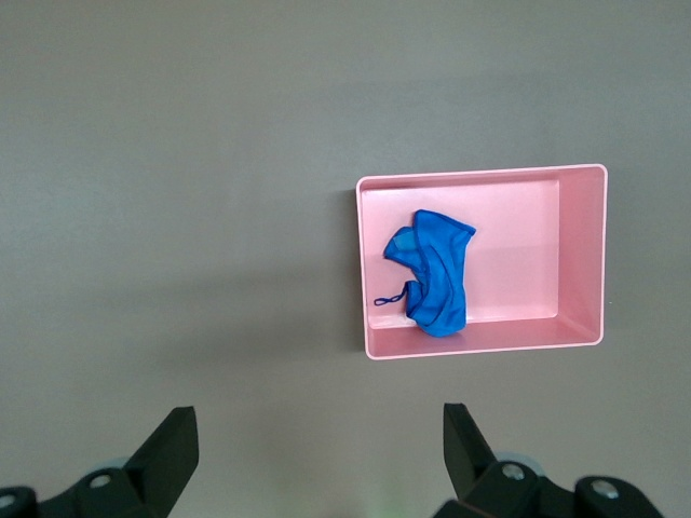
Input: Distance between the spot at pixel (561, 455) and the spot at pixel (255, 460) please
Use cm. No need to be exact.
Output: 51 cm
Input: how far away is the spot at pixel (561, 455) from the camera in this shot
Use cm. No need to be exact.
Output: 69 cm
Input: Are the camera and the spot at pixel (342, 318) separated by more than 100 cm? Reply YES or NO.
Output: NO
Input: How much distance separates the camera from the spot at pixel (491, 330), in cm? No need to be exact.
Output: 62 cm
Input: Is the spot at pixel (236, 464) less than 30 cm out from the lens? Reply YES or NO.
Output: NO
Input: How far apart are the spot at pixel (236, 464) and the spot at pixel (647, 219) in real space, point to point, in cm? No need to be exact.
Output: 76 cm
Input: What is the depth value of the spot at pixel (255, 460), in cm? No need to be exact.
Output: 69 cm
